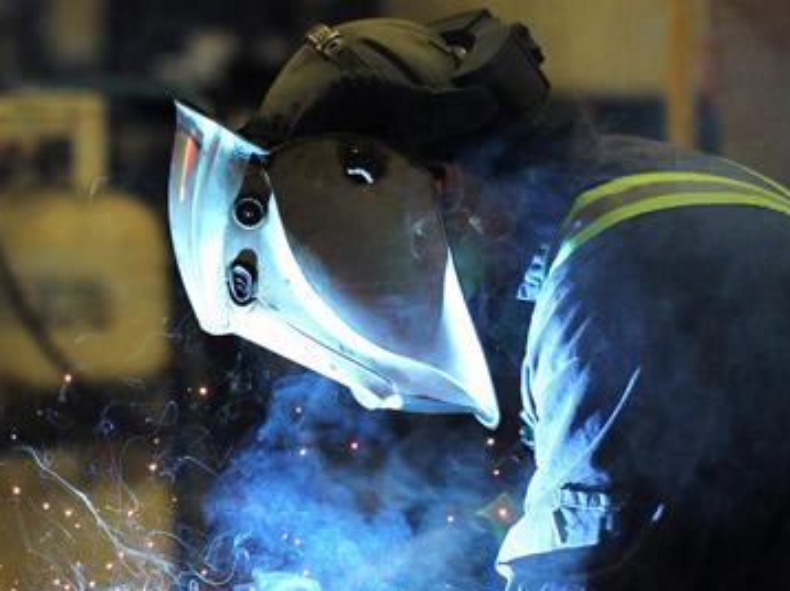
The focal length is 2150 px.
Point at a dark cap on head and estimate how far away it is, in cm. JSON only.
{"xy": [404, 82], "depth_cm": 188.9}
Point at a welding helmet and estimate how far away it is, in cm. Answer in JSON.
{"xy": [347, 210], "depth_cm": 193.4}
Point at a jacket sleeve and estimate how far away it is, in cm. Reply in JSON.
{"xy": [579, 559], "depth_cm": 180.1}
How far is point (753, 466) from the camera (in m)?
1.820
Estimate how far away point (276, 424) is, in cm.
205.1
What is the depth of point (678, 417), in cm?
179.7
